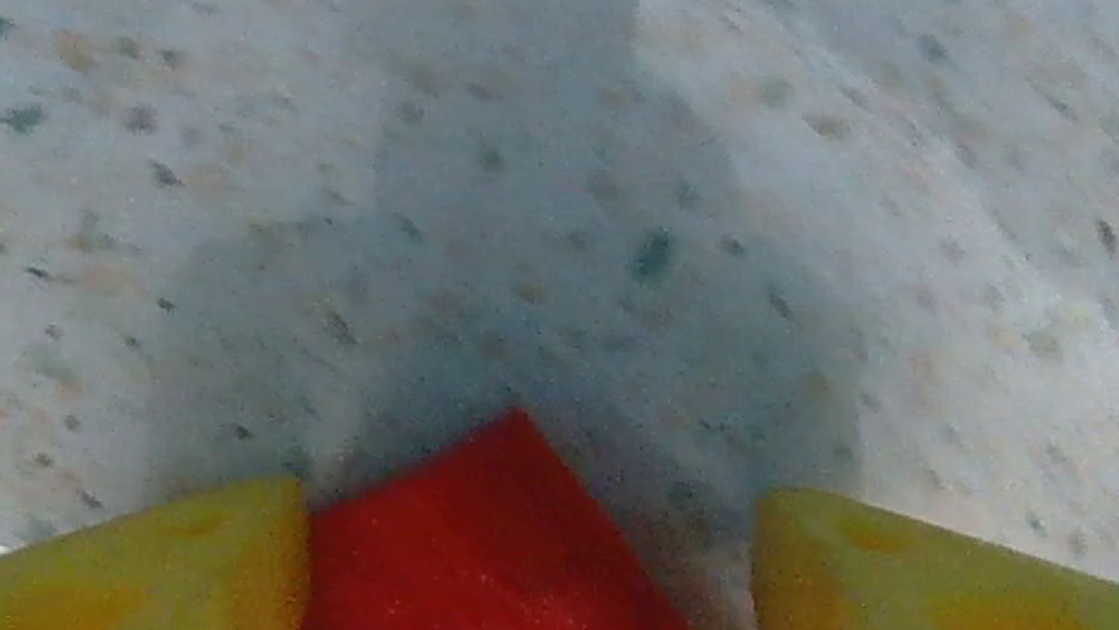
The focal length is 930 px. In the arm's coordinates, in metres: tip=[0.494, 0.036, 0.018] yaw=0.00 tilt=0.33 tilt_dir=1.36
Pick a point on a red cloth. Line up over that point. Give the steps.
Red cloth: at (485, 628)
Spot straight below the gripper: (527, 533)
Gap right in the picture ≈ -0.004 m
Gap up in the picture ≈ -0.009 m
Picture right, in the arm's axes = (cos(yaw), sin(yaw)) = (cos(0.00), sin(0.00)) = (1.000, 0.000)
Picture up, in the arm's axes = (-sin(yaw), cos(yaw)) = (0.000, 1.000)
Move = gap right × picture right + gap up × picture up = -0.004 × (1.000, 0.000) + (-0.009) × (0.000, 1.000) = (-0.004, -0.009) m
New position = tip + move = (0.494, 0.036) + (-0.004, -0.009) = (0.490, 0.027) m
Distance to move = √((-0.004)² + (-0.009)²) = 0.010 m
Lined up before the move (within 0.02 m)? 0.010 < 0.02, so yes
